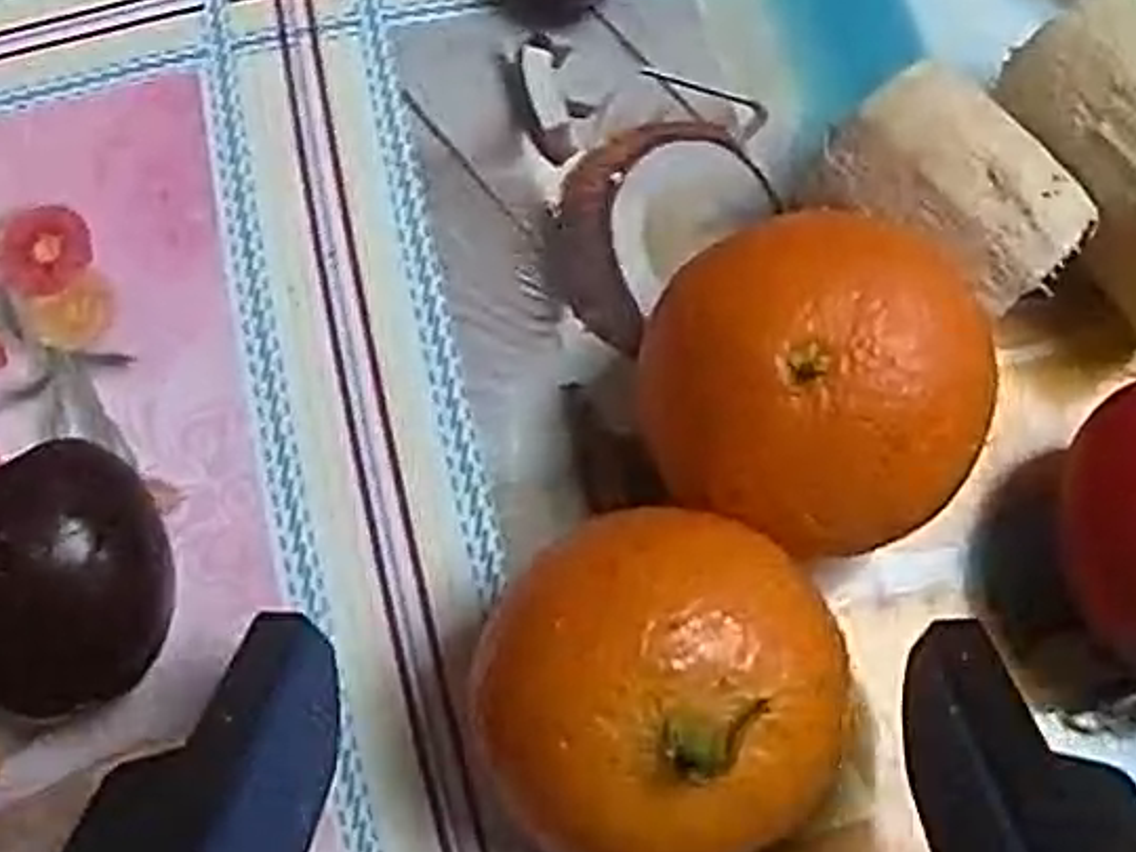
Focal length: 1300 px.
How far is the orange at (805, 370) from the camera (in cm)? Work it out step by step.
Physical span ≈ 3.3 cm
Edge pixels: (662, 302), (977, 453)
Apparent span = √((977 − 662)² + (453 − 302)²) = 349 px
Depth = focal length × physical span / apparent span = 1300 × 3.3 / 349 = 12.3 cm
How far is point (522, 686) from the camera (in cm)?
10.6
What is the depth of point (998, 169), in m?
0.134
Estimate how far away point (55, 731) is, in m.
0.122
